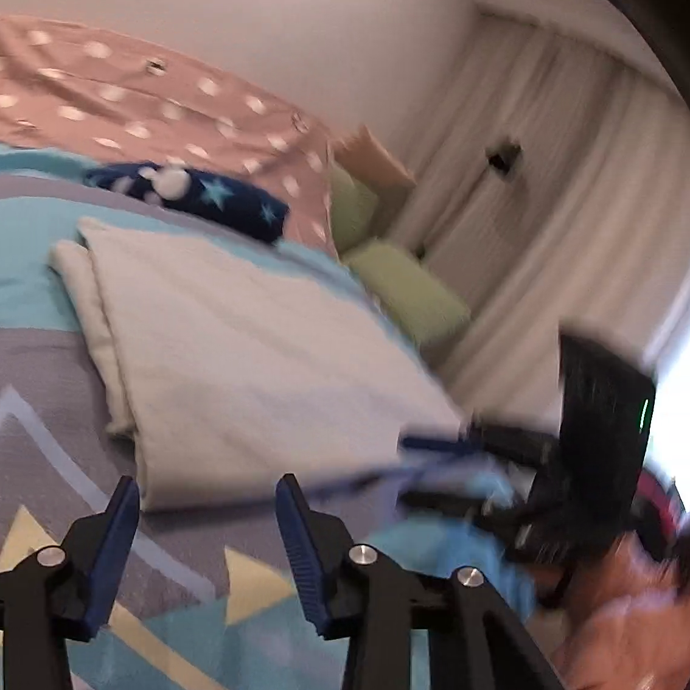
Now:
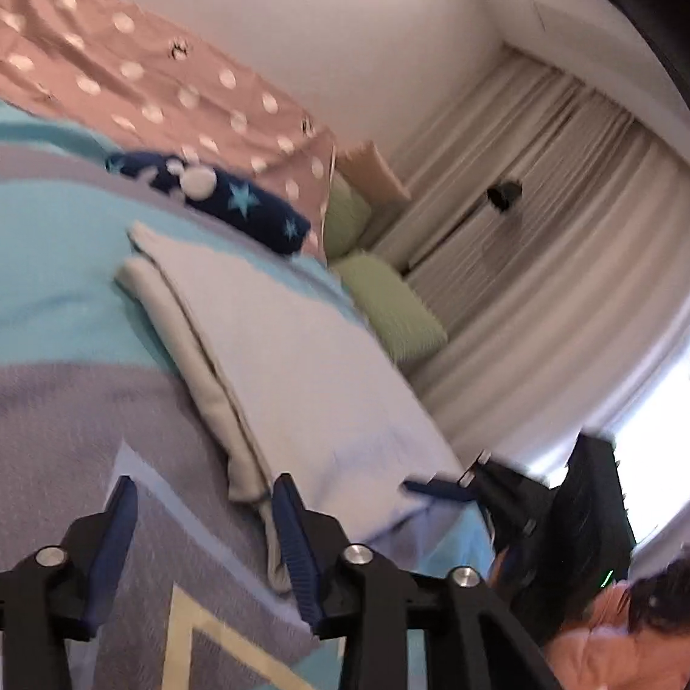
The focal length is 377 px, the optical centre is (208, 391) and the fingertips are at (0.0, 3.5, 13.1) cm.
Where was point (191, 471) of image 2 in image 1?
[71, 412]
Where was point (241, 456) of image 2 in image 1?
[113, 387]
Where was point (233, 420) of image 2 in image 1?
[113, 359]
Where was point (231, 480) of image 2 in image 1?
[110, 417]
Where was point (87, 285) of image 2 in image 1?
[25, 272]
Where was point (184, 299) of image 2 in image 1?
[100, 270]
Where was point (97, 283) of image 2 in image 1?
[33, 270]
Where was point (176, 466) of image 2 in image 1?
[54, 406]
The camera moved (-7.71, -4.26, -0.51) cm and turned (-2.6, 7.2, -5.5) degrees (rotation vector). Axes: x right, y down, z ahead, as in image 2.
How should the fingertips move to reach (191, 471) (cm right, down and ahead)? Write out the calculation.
Match in image 1: (71, 412)
Lens distortion: small
Without the rotation = (71, 412) rotated by (2.6, -7.2, 5.5) degrees = (14, 379)
Disparity in x = 14 - 191 = -177 px
Pixels from centre = 14 - 208 = -194 px
Depth = (focal length * move right - pixels from centre * move ahead) / disparity = (377 * (-7.71) - (-194) * (-0.51)) / (-177) = (-2906.67 - 98.94) / (-177) = -3005.61 / (-177) = 17.0 cm
Right of the camera = (x - centre x) * depth / focal length = (191 - 208) * 17.0 / 377 = -0.8 cm
Down from the camera = (y - centre y) * depth / focal length = (471 - 391) * 17.0 / 377 = 3.6 cm
From the fingertips = (right, down, depth) - fingertips = (-0.8, 3.6, 17.0) - (0.0, 3.5, 13.1) = (-0.8, 0.1, 3.9) cm
Would the fingertips close on that exact spot? no
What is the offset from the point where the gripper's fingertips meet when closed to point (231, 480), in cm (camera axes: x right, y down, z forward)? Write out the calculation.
Match in image 1: (110, 417)
Lens distortion: small
Without the rotation = (110, 417) rotated by (2.6, -7.2, 5.5) degrees = (56, 388)
Disparity in x = 56 - 231 = -175 px
Pixels from centre = 56 - 208 = -152 px
Depth = (focal length * move right - pixels from centre * move ahead) / disparity = (377 * (-7.71) - (-152) * (-0.51)) / (-175) = (-2906.67 - 77.52) / (-175) = -2984.19 / (-175) = 17.1 cm
Right of the camera ≈ 1.1 cm
Down from the camera ≈ 4.2 cm
From the fingertips = (right, down, depth) - fingertips = (1.1, 4.2, 17.1) - (0.0, 3.5, 13.1) = (1.1, 0.7, 4.0) cm
Would the fingertips close on that exact spot? no
